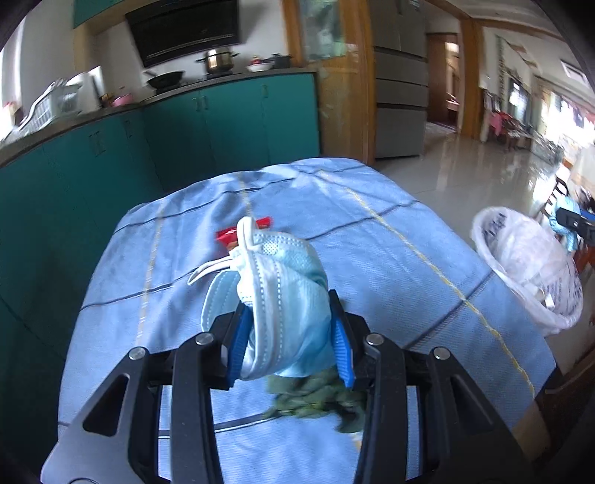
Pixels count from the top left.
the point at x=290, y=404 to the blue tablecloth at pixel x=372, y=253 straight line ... 0.175 m
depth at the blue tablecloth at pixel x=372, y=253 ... 0.237 m
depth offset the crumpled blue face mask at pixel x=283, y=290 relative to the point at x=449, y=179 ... -1.377 m
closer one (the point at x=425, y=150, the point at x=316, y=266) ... the point at x=316, y=266
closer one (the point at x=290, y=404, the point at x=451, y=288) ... the point at x=290, y=404
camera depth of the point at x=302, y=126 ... 1.583 m
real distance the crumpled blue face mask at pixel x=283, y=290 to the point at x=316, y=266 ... 0.022 m
